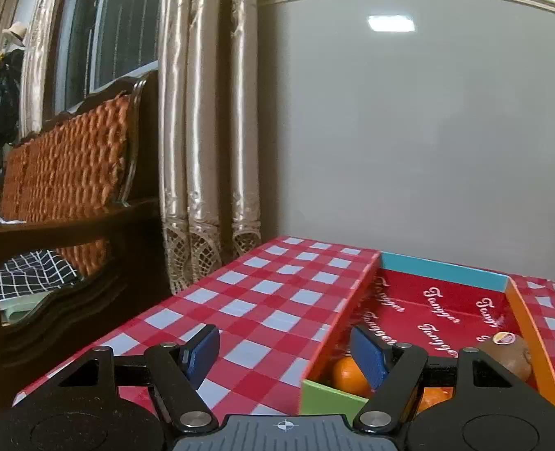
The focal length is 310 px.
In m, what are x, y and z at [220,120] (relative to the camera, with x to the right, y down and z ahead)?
(-0.112, -0.208, 0.572)

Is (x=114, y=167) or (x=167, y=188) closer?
(x=167, y=188)

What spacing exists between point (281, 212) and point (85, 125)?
656 mm

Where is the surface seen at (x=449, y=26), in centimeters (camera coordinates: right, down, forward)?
(31.2, -38.4, 41.7)

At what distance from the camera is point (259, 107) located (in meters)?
0.65

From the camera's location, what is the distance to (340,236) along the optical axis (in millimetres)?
617

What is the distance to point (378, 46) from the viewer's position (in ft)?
1.63

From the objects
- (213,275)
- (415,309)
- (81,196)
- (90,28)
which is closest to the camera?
(415,309)

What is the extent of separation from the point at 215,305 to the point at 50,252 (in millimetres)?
752

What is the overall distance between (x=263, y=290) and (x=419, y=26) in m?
0.55

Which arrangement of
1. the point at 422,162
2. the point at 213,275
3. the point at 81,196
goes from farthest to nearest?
the point at 81,196
the point at 422,162
the point at 213,275

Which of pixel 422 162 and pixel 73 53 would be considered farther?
pixel 73 53

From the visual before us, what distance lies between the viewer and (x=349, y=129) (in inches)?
22.18

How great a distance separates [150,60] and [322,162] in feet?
3.31

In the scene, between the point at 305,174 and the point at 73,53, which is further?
the point at 73,53

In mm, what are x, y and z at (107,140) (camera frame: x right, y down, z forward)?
(-434, -227, 681)

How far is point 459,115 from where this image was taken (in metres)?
0.46

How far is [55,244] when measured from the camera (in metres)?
0.44

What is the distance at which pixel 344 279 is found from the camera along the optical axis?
41.4 cm

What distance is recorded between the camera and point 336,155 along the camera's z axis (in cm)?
58.8

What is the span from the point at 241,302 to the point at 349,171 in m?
0.35

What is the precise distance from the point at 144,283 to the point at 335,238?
17.76 inches

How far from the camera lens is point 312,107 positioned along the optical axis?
58.9 cm
